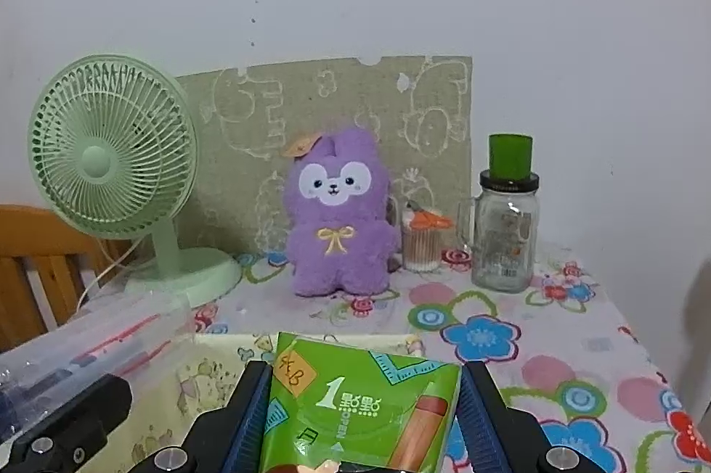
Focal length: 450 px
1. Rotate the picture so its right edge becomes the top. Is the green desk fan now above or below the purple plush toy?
below
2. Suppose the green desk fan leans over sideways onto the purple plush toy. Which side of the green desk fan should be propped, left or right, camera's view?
right
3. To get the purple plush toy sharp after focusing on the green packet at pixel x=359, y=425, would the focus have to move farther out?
yes
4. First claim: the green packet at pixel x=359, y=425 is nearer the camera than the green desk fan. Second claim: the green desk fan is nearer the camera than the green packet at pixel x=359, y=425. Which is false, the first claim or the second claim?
the second claim
